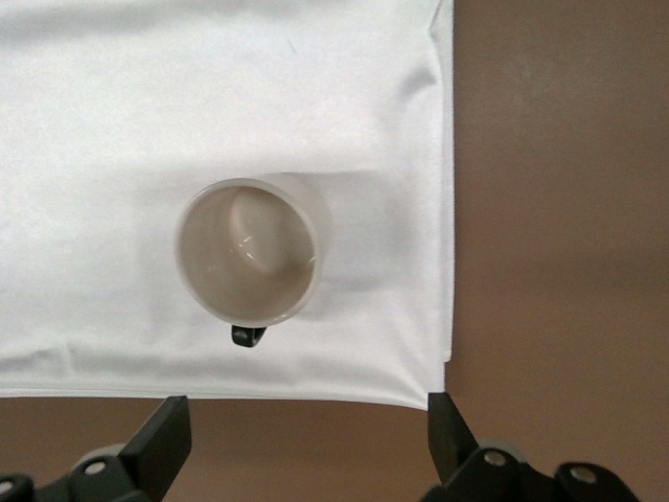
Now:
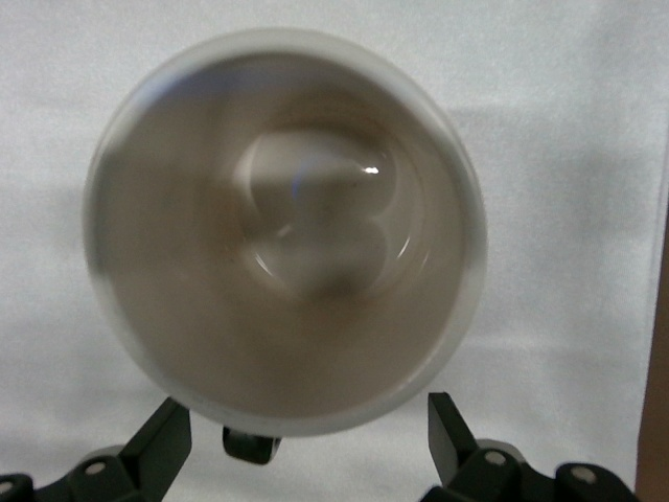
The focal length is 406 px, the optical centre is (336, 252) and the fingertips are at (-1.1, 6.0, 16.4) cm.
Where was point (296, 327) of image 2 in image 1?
[268, 286]
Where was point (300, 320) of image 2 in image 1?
[267, 282]
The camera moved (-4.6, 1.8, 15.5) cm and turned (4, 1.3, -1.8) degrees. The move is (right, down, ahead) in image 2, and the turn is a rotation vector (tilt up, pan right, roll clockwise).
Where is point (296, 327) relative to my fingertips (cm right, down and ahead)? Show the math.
Same point in image 1: (268, 286)
Lens distortion: small
Corrected for the turn = (268, 286) rotated by (-4, -1.3, 1.8) degrees = (256, 313)
Disparity in x = 256 - 296 = -40 px
Pixels from centre = 256 - 336 = -80 px
Depth = (focal length * move right - pixels from centre * move ahead) / disparity = (406 * (-4.6) - (-80) * 15.5) / (-40) = (-1867.6 - (-1240)) / (-40) = -627.6 / (-40) = 15.7 cm
Right of the camera = (x - centre x) * depth / focal length = (296 - 336) * 15.7 / 406 = -1.5 cm
Down from the camera = (y - centre y) * depth / focal length = (327 - 252) * 15.7 / 406 = 2.9 cm
From the fingertips = (right, down, depth) - fingertips = (-1.5, 2.9, 15.7) - (-1.1, 6.0, 16.4) = (-0.4, -3.1, -0.7) cm
Is that point where the fingertips would close? no
